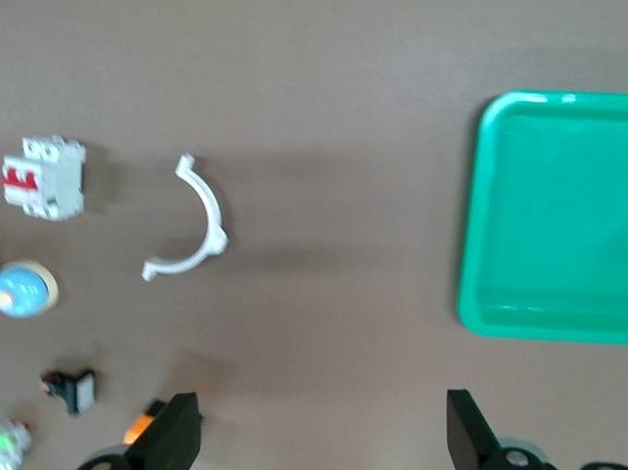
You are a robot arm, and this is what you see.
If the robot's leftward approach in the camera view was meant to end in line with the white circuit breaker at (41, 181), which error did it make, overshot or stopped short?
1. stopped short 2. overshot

1.

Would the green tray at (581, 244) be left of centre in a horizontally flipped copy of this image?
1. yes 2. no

1.

